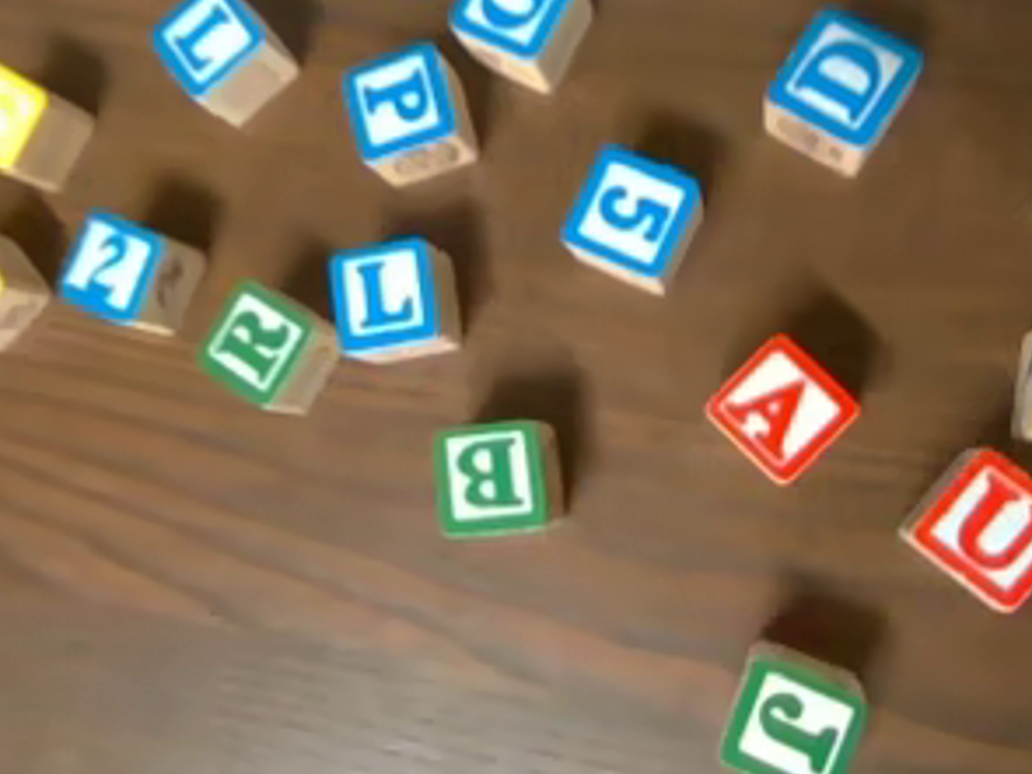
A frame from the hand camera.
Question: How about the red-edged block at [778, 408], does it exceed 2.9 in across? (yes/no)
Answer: no

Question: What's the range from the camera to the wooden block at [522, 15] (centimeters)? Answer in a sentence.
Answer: The distance between the lens and the wooden block at [522, 15] is 33.0 cm.

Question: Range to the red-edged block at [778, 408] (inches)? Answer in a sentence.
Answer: The red-edged block at [778, 408] has a depth from the camera of 11.8 in.

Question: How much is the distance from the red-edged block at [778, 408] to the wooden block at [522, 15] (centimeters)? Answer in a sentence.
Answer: Between the red-edged block at [778, 408] and the wooden block at [522, 15], the distance is 13.3 cm.

